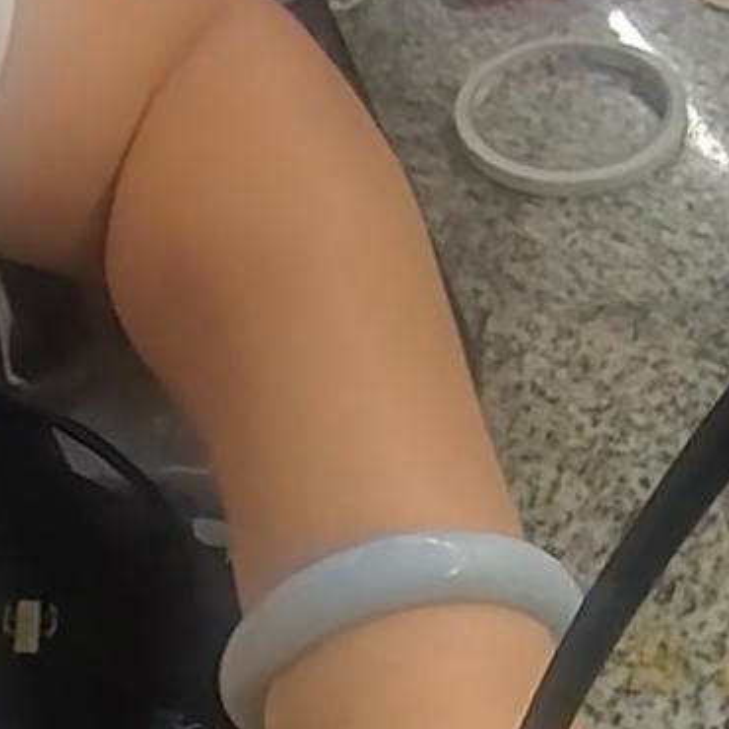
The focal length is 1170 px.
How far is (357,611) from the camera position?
0.20 m

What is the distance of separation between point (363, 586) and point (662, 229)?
256 mm

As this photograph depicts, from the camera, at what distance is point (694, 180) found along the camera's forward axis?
0.43 m

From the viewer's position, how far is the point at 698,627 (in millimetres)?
261

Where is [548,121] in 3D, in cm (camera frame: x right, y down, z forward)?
(7.4, -9.6, 46.6)

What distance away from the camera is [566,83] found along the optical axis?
1.565ft

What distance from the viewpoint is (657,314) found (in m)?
0.33

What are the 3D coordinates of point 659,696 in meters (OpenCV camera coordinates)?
(0.065, 0.073, 0.251)

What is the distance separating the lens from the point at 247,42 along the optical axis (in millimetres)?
298

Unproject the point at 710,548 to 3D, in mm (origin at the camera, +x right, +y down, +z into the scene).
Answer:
(83, 44, 274)

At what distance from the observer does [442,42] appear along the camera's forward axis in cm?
51.4

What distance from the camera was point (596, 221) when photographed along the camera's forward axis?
1.384 ft

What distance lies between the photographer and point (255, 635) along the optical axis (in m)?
0.21

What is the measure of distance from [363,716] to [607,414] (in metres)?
0.14

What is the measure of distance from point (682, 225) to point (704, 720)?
8.53 inches
